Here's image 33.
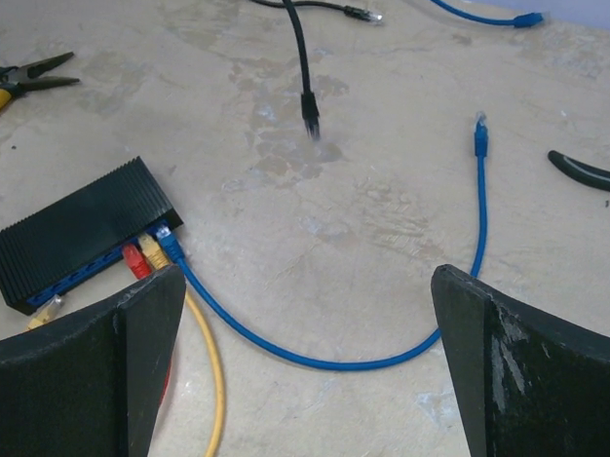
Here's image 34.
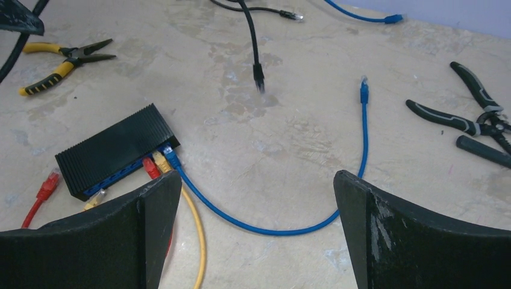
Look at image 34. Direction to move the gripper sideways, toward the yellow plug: left.
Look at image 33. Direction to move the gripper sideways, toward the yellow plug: left.
